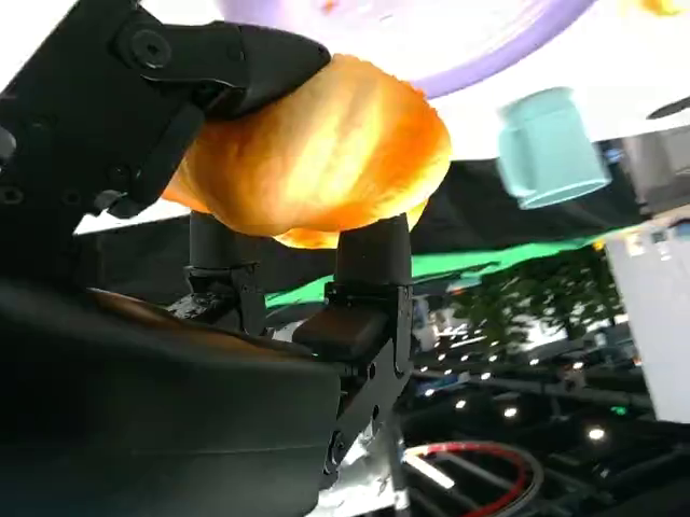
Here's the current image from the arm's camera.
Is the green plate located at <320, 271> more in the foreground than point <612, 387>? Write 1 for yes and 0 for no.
I can't answer that: there isn't a green plate in the photo.
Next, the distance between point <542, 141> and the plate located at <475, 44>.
0.16 m
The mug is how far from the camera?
0.39 m
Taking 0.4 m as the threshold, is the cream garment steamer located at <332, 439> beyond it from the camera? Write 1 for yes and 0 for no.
I'd need a view that shows the cream garment steamer, and this one doesn't.
